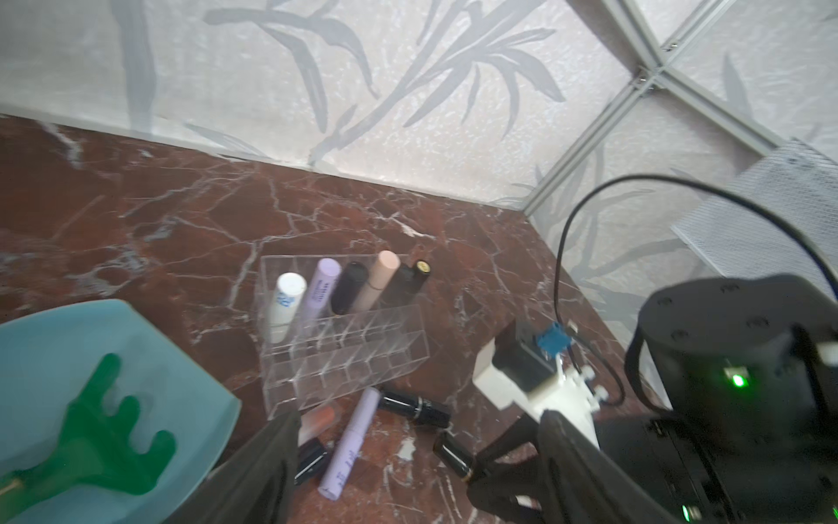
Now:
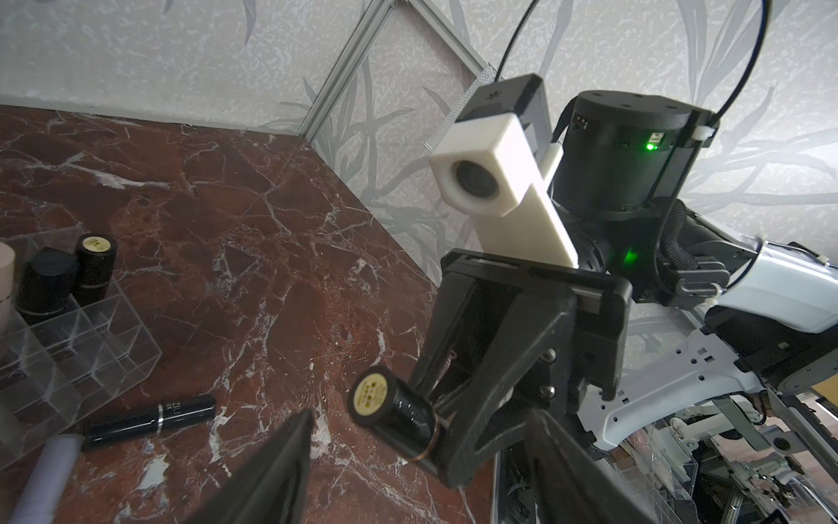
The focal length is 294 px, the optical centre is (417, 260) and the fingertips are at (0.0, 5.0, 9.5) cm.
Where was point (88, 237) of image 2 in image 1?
[419, 261]
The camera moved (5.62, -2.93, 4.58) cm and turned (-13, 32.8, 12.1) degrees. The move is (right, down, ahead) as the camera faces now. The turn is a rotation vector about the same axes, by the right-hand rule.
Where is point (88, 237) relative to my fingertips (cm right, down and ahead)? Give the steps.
Match in image 1: (419, 261)
Lens distortion: small
Without the rotation = (419, 261) rotated by (13, -32.8, -12.1) degrees = (220, 206)
Parallax in x = 220 - 88 = 132 px
Pixels from centre = 220 - 417 = -197 px
Depth = (focal length · move right - pixels from centre · move ahead) / parallax = (294 · 5.62 - (-197) · 4.58) / 132 = (1652.28 - (-902.26)) / 132 = 2554.54 / 132 = 19.4 cm
Right of the camera ≈ -21.8 cm
Down from the camera ≈ -1.4 cm
Offset = (right, down, depth) - fingertips = (-21.8, -1.4, 19.4) - (0.0, 5.0, 9.5) = (-21.8, -6.4, 9.9) cm
Between the fingers? no
